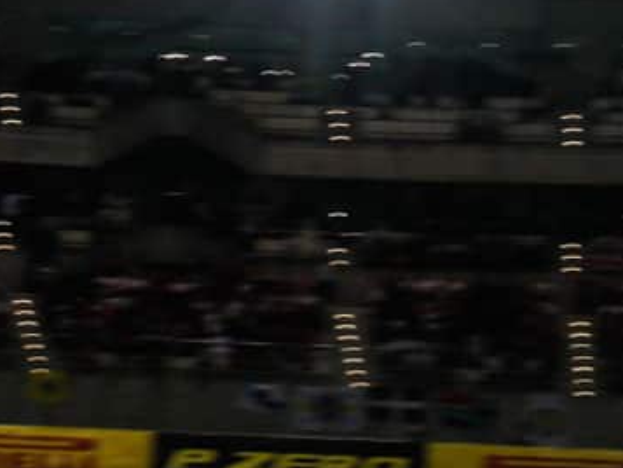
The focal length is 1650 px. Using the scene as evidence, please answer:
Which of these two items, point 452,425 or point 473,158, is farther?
point 473,158

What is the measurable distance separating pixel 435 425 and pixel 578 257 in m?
7.22

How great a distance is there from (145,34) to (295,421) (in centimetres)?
1268

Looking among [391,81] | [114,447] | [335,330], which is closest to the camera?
[114,447]

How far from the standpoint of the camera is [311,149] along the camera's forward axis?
33516 mm

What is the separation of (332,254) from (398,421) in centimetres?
619

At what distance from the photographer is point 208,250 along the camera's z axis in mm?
32464

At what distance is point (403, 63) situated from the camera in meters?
36.1

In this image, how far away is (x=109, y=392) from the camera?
25554mm

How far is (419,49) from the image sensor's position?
36592 mm

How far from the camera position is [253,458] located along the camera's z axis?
24012mm

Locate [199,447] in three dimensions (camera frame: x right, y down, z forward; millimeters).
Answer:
(-1633, 3131, 24182)

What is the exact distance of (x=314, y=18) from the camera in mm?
37351

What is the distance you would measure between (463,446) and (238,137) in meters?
10.6

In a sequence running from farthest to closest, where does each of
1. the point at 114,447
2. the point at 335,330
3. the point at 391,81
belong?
the point at 391,81
the point at 335,330
the point at 114,447

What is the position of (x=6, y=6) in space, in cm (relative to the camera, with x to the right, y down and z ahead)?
(-684, -513, 3661)

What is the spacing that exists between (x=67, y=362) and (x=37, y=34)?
35.9 feet

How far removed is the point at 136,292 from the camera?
29.8 meters

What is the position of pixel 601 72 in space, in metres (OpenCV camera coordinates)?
(6.07, -3.42, 35.91)

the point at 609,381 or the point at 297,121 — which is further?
the point at 297,121

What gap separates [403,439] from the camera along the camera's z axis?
2564 cm

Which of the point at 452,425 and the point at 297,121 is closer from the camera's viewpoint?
the point at 452,425

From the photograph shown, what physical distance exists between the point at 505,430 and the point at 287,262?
686 centimetres
